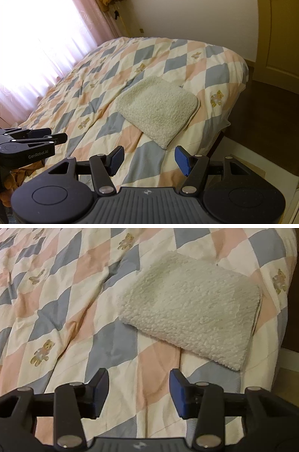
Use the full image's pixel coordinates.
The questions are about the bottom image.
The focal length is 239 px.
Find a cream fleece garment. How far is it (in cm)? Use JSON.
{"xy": [191, 310], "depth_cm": 47.2}
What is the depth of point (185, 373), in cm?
45.9
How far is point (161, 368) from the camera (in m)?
0.482
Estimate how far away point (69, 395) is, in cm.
9.4
